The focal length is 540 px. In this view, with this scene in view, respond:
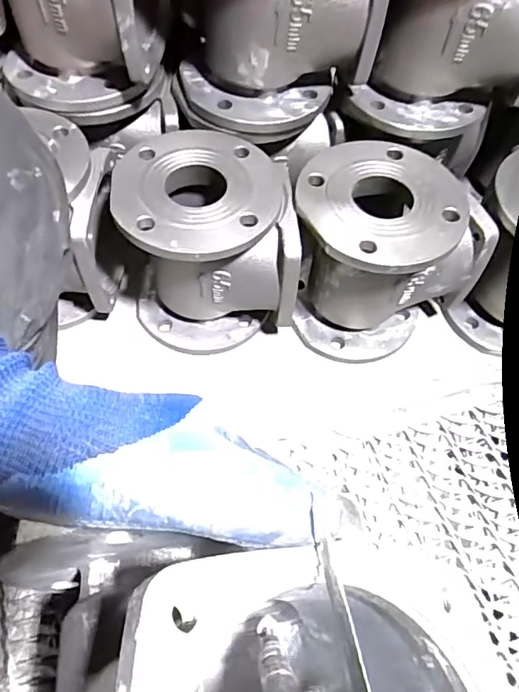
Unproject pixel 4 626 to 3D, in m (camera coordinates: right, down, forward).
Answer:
(-0.162, 0.178, 0.341)

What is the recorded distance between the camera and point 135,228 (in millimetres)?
527

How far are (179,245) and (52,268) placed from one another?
233 mm

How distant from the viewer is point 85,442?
18.2 centimetres

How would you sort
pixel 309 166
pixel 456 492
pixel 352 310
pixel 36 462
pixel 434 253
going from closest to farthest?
pixel 36 462 → pixel 456 492 → pixel 434 253 → pixel 309 166 → pixel 352 310

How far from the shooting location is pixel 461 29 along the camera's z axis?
1.715 ft

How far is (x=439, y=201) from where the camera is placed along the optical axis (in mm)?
561

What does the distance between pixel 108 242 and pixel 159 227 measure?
0.672ft

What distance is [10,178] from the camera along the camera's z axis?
0.267 meters

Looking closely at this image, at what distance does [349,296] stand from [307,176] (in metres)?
0.142

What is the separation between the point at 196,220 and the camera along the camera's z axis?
1.754ft

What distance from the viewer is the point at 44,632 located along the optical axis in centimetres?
34.0

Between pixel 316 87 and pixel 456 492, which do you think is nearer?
pixel 456 492

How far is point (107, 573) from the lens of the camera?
24.2cm

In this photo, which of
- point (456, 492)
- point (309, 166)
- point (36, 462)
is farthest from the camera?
point (309, 166)

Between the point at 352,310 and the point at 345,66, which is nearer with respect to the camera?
the point at 345,66

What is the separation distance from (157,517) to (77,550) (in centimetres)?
7.1

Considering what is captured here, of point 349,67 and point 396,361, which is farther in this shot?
point 396,361

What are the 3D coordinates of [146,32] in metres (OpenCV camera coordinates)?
(-0.128, -0.355, 0.608)

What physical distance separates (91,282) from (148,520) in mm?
482

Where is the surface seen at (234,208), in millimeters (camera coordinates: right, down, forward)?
(-26, -140, 544)

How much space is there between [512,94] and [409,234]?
0.206m

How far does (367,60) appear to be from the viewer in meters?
0.569
